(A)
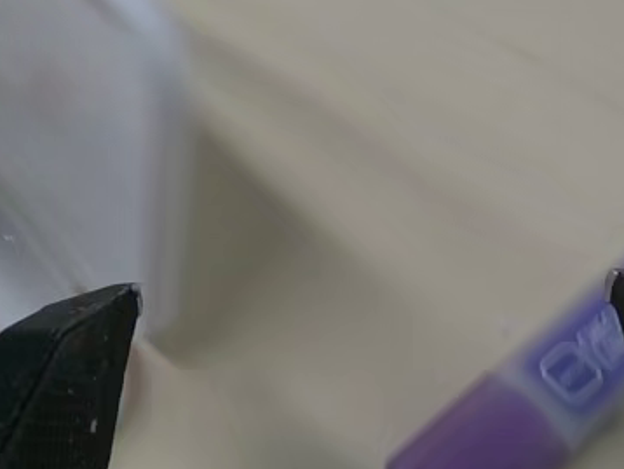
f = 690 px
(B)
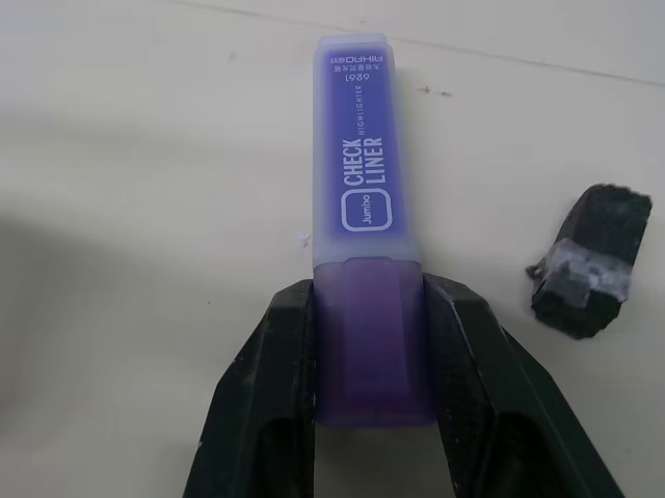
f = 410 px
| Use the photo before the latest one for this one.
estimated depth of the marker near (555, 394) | 16.0 centimeters |
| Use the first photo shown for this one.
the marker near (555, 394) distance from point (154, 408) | 9.7 centimeters |
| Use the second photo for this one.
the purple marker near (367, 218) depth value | 10.0 centimeters |
